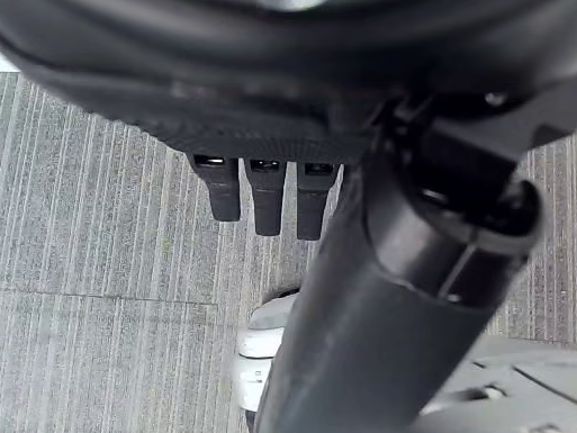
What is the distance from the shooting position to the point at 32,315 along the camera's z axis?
66.7cm

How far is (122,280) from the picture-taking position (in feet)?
2.175

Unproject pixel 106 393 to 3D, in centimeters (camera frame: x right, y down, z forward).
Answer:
(-33.4, 32.5, 62.7)

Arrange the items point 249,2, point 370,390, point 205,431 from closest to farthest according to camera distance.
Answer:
1. point 249,2
2. point 370,390
3. point 205,431

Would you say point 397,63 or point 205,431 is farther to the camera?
point 205,431

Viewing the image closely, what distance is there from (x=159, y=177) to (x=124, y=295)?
0.236 meters

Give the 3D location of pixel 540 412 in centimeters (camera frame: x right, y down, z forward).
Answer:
(6.4, 4.9, 7.9)

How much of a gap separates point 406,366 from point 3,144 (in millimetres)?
910

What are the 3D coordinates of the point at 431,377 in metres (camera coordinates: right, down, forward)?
(0.026, 0.030, 0.060)

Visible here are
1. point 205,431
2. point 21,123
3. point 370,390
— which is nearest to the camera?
point 370,390

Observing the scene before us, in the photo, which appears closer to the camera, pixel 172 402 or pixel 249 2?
pixel 249 2

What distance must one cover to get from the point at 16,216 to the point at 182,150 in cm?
78.8

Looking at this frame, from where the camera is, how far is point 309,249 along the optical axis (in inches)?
25.29

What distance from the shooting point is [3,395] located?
645 millimetres

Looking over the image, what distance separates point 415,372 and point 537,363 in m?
0.088

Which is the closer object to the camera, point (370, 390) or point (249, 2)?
point (249, 2)

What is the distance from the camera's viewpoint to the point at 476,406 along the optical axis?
0.089 meters

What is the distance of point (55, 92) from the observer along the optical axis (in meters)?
0.060

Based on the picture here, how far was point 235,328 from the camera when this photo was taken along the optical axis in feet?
2.058

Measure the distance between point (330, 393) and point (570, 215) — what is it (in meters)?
0.711

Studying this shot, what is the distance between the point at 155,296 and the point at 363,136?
26.32 inches

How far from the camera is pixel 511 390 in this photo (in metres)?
0.094

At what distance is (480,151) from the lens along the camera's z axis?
0.050m
